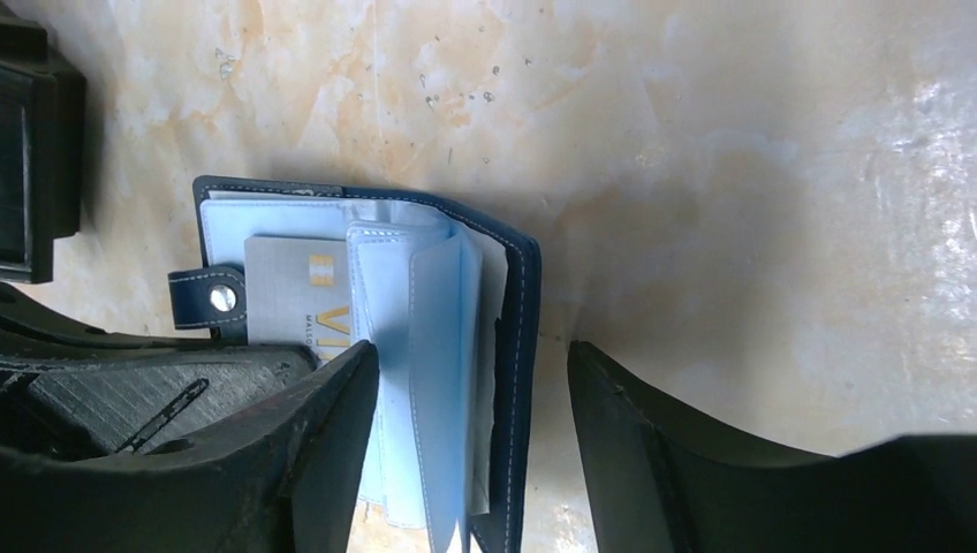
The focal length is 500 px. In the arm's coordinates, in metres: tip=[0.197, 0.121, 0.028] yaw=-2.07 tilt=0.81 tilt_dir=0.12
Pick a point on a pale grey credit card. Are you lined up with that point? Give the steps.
Pale grey credit card: pixel (296, 267)
Spot straight below the gripper: (475, 348)
Offset right in the image ≈ -0.065 m
Offset up in the image ≈ 0.018 m
Image right, in the arm's axes = (cos(yaw), sin(yaw)) = (cos(-2.07), sin(-2.07)) = (-0.479, -0.878)
Image up, in the arm's axes = (-sin(yaw), cos(yaw)) = (0.878, -0.479)
Move = offset right × image right + offset up × image up = -0.065 × (-0.479, -0.878) + 0.018 × (0.878, -0.479) = (0.047, 0.048) m
Target = tip + move = (0.197, 0.121) + (0.047, 0.048) = (0.244, 0.169) m
Length of the move = √(0.047² + 0.048²) = 0.067 m
Lined up (within 0.02 m)? 0.067 ≥ 0.02, so no
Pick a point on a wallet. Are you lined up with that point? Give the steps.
Wallet: pixel (439, 270)
Spot straight below the gripper: (475, 348)
Offset right in the image ≈ -0.008 m
Offset up in the image ≈ 0.024 m
Image right, in the arm's axes = (cos(yaw), sin(yaw)) = (cos(-2.07), sin(-2.07)) = (-0.479, -0.878)
Image up, in the arm's axes = (-sin(yaw), cos(yaw)) = (0.878, -0.479)
Move = offset right × image right + offset up × image up = -0.008 × (-0.479, -0.878) + 0.024 × (0.878, -0.479) = (0.025, -0.004) m
Target = tip + move = (0.197, 0.121) + (0.025, -0.004) = (0.222, 0.117) m
Length of the move = √(0.025² + (-0.004)²) = 0.025 m
Lined up (within 0.02 m)? 0.025 ≥ 0.02, so no
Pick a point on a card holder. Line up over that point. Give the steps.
Card holder: pixel (497, 527)
Spot straight below the gripper: (475, 348)
Offset right in the image ≈ 0.010 m
Offset up in the image ≈ -0.056 m
Image right, in the arm's axes = (cos(yaw), sin(yaw)) = (cos(-2.07), sin(-2.07)) = (-0.479, -0.878)
Image up, in the arm's axes = (-sin(yaw), cos(yaw)) = (0.878, -0.479)
Move = offset right × image right + offset up × image up = 0.010 × (-0.479, -0.878) + (-0.056) × (0.878, -0.479) = (-0.054, 0.018) m
Target = tip + move = (0.197, 0.121) + (-0.054, 0.018) = (0.143, 0.139) m
Length of the move = √((-0.054)² + 0.018²) = 0.057 m
Already lined up (within 0.02 m)? 0.057 ≥ 0.02, so no
